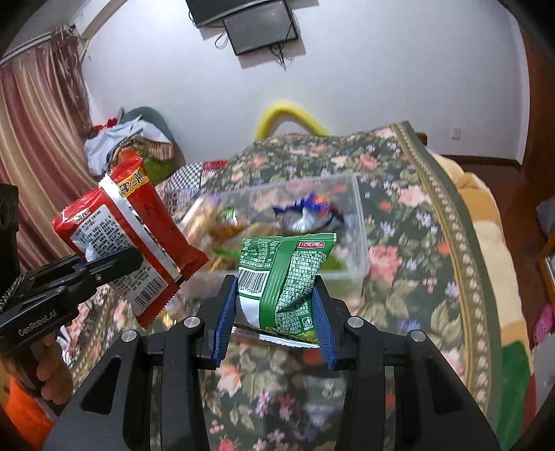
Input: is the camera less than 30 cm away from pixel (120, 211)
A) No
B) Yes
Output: B
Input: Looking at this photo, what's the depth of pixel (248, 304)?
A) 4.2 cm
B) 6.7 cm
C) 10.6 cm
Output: C
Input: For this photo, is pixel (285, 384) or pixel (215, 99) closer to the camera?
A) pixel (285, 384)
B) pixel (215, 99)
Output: A
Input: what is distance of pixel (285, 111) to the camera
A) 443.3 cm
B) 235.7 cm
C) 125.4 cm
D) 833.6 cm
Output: C
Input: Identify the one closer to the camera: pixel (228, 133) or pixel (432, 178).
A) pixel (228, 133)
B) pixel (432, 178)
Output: B
